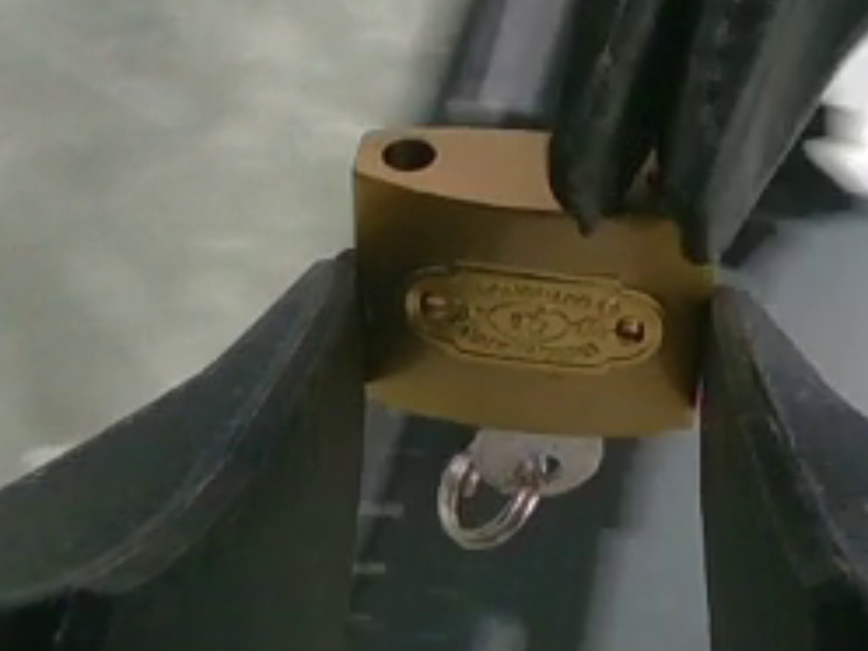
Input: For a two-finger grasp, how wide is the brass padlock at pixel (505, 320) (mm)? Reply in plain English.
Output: The brass padlock at pixel (505, 320) is roughly 35 millimeters across.
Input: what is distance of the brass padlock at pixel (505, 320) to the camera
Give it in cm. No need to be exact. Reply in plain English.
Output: Relative to the camera, the brass padlock at pixel (505, 320) sits at a depth of 14 centimeters.
